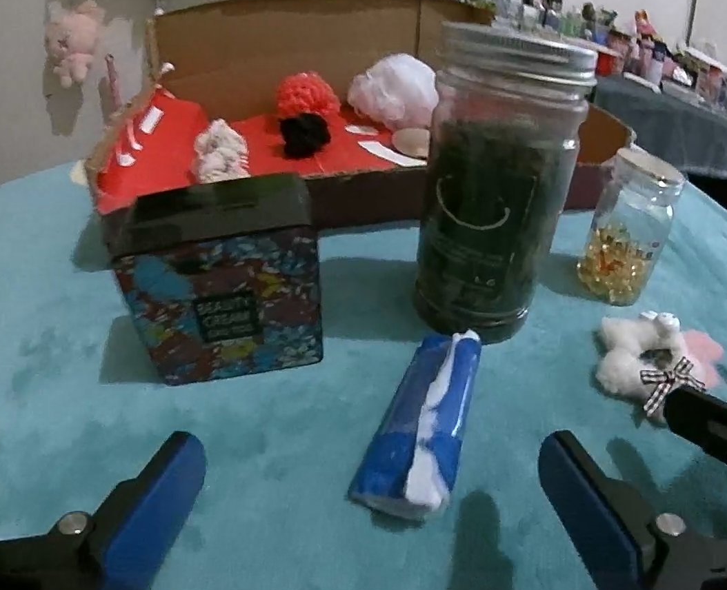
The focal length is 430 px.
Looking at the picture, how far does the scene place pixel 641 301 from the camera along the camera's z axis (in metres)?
0.21

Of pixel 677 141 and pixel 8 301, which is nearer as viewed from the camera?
pixel 8 301

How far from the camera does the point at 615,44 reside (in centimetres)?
95.2

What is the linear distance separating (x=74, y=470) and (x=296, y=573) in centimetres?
9.1

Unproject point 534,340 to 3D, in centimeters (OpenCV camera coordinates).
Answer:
(7.8, 2.0, 18.1)

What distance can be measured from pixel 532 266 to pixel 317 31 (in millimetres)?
363

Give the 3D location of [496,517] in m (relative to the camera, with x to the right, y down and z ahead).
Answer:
(0.043, 0.071, 0.118)

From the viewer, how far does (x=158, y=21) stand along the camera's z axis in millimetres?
323

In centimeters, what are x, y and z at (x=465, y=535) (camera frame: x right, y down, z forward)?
(3.1, 7.4, 11.3)

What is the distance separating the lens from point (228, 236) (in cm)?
12.2

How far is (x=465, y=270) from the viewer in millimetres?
159

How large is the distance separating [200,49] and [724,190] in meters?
1.80

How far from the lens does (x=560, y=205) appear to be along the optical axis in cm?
14.4

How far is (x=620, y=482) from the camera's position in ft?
0.25

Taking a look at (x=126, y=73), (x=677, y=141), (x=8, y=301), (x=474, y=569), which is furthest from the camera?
(x=126, y=73)

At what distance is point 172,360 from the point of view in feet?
0.48

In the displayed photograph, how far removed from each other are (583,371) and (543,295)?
2.06 inches

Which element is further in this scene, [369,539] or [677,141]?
[677,141]

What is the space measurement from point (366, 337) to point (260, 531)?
0.304ft

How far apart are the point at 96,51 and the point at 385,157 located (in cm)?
115.8

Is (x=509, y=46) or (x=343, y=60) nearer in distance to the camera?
(x=509, y=46)

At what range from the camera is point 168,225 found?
0.12 m

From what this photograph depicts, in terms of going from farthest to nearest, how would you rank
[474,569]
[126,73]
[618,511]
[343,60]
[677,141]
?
[126,73], [677,141], [343,60], [474,569], [618,511]
